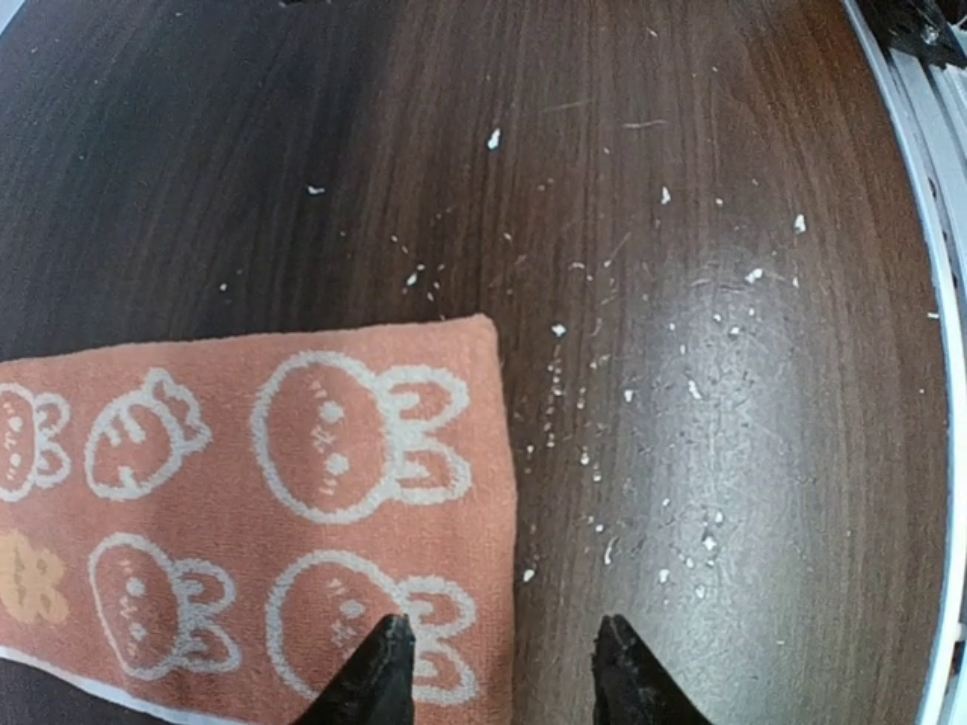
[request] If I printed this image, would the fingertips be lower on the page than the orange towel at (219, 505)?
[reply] Yes
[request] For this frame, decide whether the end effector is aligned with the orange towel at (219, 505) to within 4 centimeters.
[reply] No
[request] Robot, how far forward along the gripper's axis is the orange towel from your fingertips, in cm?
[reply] Around 4.5 centimeters
